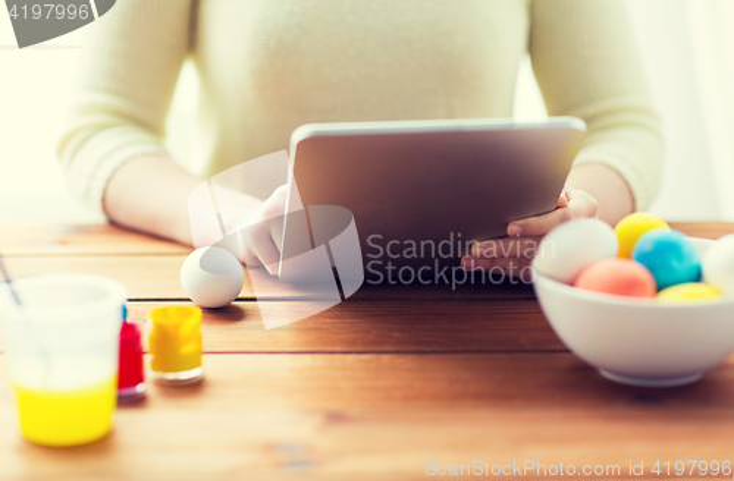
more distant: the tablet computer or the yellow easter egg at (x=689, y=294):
the tablet computer
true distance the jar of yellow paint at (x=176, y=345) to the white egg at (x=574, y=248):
276 mm
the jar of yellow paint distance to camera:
575 mm
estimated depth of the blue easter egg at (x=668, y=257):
573 mm
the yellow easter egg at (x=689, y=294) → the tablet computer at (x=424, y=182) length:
221 mm
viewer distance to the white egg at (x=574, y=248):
567 mm
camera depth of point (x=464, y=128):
606 mm
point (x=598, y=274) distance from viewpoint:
552 mm
